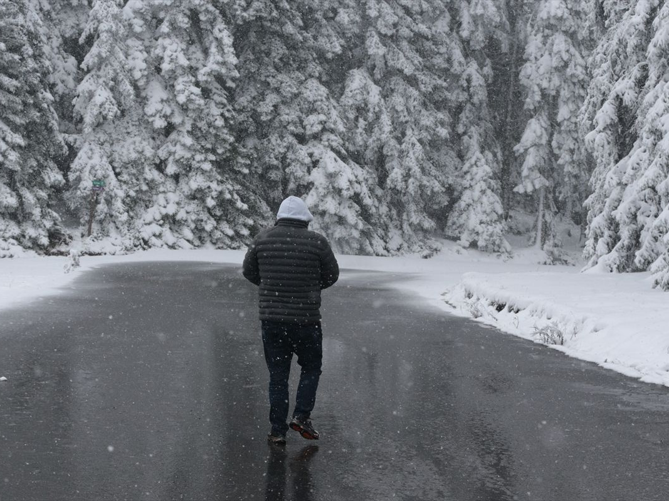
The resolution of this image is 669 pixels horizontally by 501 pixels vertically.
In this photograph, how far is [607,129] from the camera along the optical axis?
25981 millimetres

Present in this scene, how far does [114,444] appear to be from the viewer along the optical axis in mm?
6363

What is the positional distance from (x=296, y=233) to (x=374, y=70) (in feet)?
138

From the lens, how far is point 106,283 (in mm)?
21530

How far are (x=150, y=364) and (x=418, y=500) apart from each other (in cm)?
547

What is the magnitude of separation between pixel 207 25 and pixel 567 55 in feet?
66.1

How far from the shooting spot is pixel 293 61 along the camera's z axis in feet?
149

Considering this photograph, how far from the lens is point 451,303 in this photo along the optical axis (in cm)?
1896

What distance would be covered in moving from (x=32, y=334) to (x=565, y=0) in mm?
43101

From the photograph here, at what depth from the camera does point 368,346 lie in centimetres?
1196

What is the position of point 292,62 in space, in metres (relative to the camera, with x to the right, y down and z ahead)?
(-2.27, -10.15, 44.96)

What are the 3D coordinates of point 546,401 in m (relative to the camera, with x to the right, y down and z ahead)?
(2.13, 1.52, 8.41)

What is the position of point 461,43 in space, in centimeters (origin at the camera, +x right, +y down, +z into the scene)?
(767, -1256, 5059)

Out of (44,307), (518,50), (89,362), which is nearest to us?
(89,362)

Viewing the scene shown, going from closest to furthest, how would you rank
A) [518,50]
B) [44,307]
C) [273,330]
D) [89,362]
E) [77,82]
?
[273,330]
[89,362]
[44,307]
[77,82]
[518,50]

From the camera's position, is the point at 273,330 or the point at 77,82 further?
the point at 77,82

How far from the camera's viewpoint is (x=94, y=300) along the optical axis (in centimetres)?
1705

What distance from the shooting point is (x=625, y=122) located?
2601 centimetres

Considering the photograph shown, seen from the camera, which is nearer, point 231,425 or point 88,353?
point 231,425

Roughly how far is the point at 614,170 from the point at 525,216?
3135 cm

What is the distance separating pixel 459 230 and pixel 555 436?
4009 cm

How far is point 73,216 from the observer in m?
40.4

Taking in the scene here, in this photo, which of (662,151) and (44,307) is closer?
(44,307)
